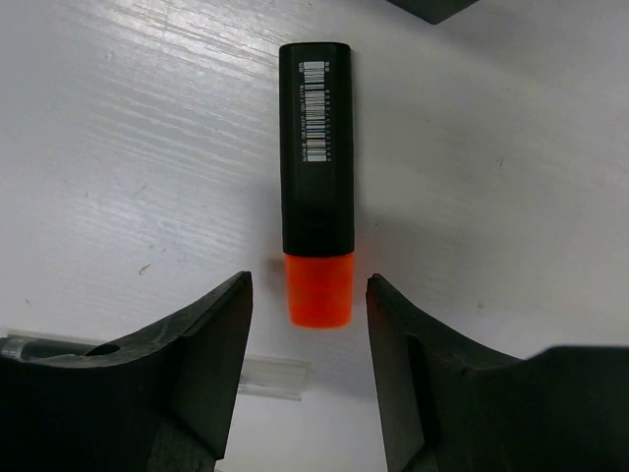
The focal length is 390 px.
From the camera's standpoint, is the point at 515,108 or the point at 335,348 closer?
the point at 515,108

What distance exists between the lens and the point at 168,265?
16.4cm

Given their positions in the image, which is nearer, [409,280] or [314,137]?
[314,137]

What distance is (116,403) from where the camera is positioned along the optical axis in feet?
0.177

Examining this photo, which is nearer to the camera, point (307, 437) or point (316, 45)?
point (316, 45)

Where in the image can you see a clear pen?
(266,374)

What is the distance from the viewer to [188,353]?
0.266ft

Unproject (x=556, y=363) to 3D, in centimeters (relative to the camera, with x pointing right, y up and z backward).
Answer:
(2.1, -1.2, -3.4)

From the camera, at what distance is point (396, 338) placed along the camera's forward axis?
0.089 metres

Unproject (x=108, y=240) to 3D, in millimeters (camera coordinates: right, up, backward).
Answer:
(-90, -3, -160)

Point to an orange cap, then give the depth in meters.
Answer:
(320,293), 0.144 meters

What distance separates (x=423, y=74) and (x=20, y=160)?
0.157 m

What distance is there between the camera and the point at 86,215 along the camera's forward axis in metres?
0.157

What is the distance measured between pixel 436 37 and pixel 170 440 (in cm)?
14.0

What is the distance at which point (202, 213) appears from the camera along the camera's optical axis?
6.12 inches

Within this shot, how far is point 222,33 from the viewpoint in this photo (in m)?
0.133

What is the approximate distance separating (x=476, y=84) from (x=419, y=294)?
86mm

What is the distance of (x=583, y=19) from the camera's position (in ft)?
0.423

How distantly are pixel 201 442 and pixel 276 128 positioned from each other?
104 mm
